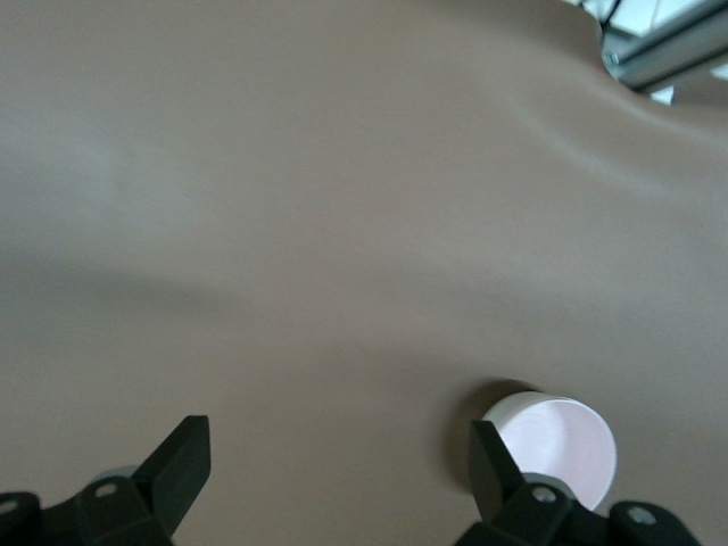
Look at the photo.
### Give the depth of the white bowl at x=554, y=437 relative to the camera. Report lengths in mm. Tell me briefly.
The range from the camera to the white bowl at x=554, y=437 is 385 millimeters.

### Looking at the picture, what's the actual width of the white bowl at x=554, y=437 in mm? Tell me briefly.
From the image, the width of the white bowl at x=554, y=437 is estimated at 72 millimeters.

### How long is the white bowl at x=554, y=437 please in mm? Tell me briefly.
In real life, the white bowl at x=554, y=437 is about 122 millimeters long.

